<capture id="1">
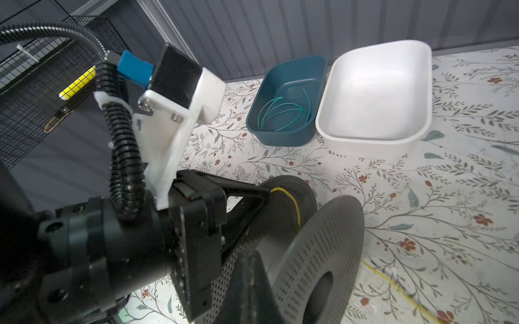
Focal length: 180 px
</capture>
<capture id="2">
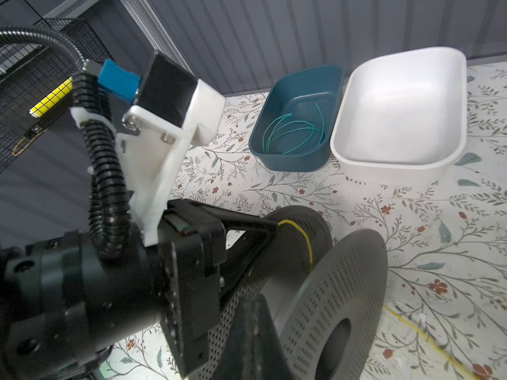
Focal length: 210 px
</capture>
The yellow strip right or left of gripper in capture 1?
right
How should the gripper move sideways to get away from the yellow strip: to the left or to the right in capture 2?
left
